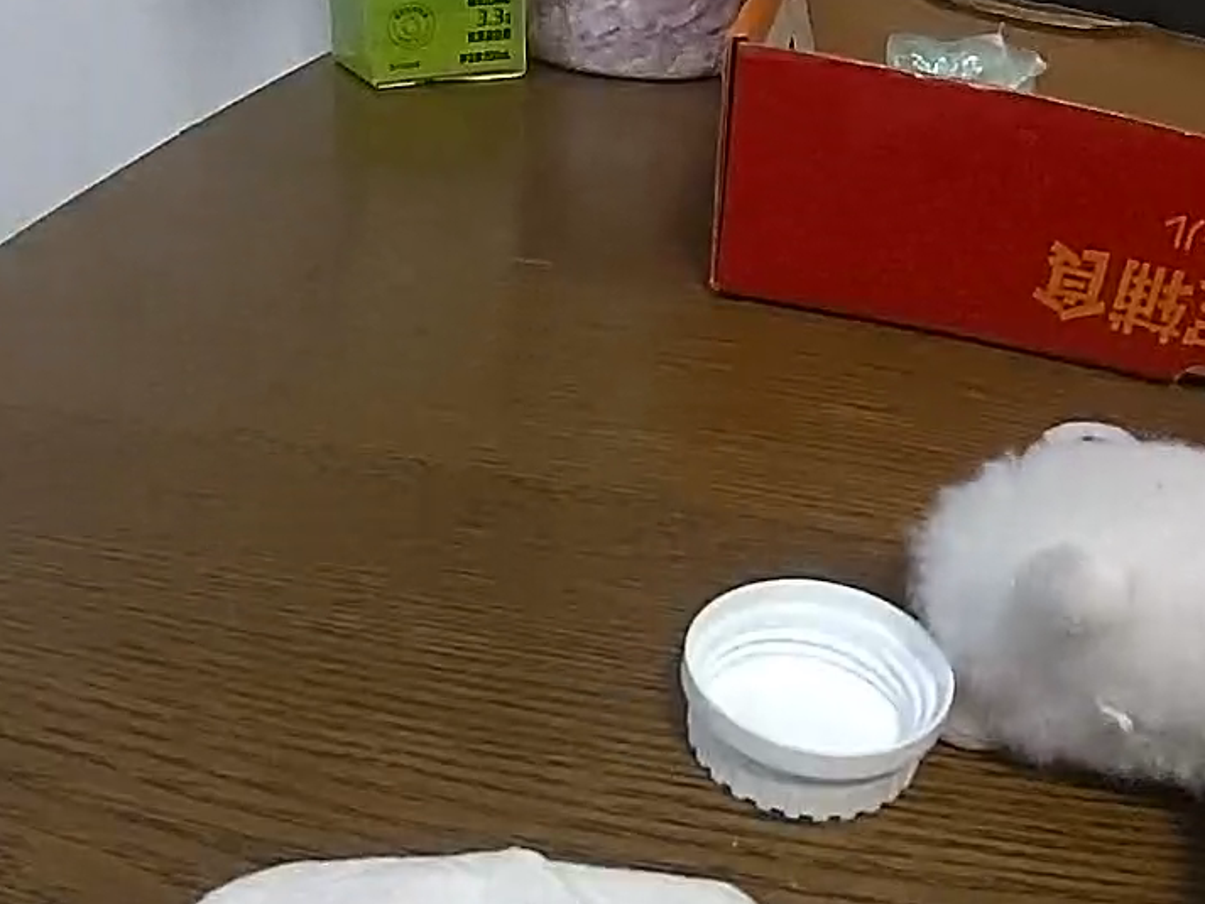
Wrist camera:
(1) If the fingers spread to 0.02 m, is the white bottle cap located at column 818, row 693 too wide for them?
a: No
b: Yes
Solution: b
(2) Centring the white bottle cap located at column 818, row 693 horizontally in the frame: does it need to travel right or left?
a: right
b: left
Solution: b
